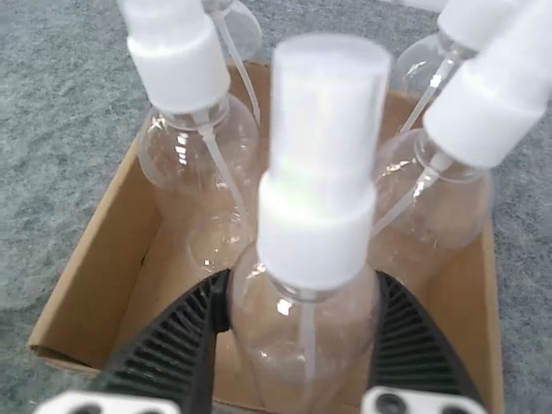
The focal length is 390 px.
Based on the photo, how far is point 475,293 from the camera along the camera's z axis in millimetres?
196

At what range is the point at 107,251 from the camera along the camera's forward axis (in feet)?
0.634

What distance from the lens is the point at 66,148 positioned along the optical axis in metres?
0.293

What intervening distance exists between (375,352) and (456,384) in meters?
0.018

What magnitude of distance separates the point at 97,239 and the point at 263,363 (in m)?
0.114

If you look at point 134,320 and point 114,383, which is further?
point 134,320

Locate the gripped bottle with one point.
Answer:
[304,341]

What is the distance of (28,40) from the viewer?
0.357 metres

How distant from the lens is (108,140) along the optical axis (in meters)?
0.301

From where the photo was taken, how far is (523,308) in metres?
0.239

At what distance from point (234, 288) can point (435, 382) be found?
2.18 inches

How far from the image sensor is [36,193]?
26.8cm

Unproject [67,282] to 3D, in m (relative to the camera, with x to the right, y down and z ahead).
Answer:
(-0.092, 0.032, 0.166)

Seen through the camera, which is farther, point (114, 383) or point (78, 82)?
point (78, 82)

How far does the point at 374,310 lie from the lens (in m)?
0.109

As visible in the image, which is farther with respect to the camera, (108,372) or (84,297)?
(84,297)

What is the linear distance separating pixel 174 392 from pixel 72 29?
1.296 feet

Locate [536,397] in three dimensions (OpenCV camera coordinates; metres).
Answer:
(0.138, 0.104, 0.212)
